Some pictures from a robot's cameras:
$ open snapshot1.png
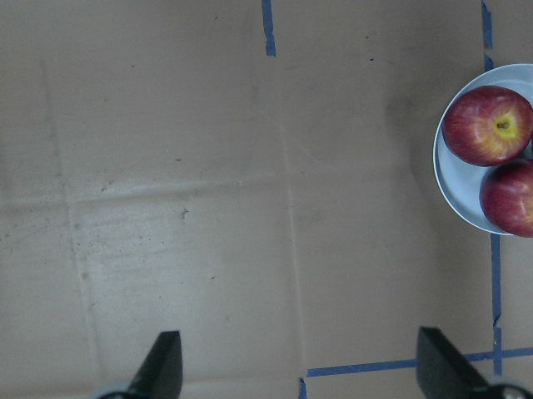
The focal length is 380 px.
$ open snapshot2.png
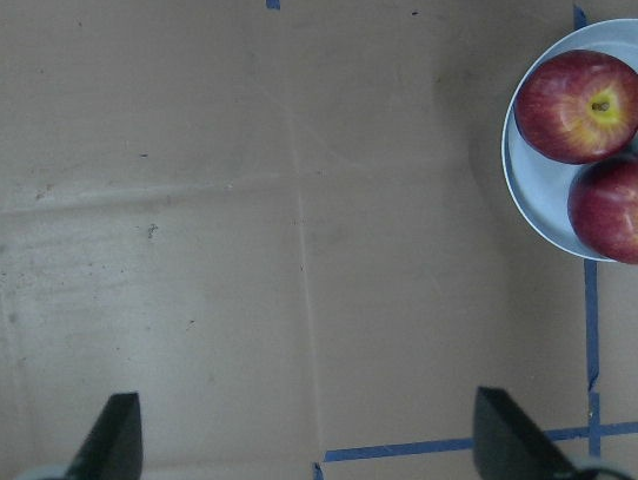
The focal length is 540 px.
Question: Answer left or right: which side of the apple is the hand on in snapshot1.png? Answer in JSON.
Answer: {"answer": "left"}

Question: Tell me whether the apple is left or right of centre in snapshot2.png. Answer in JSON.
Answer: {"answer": "right"}

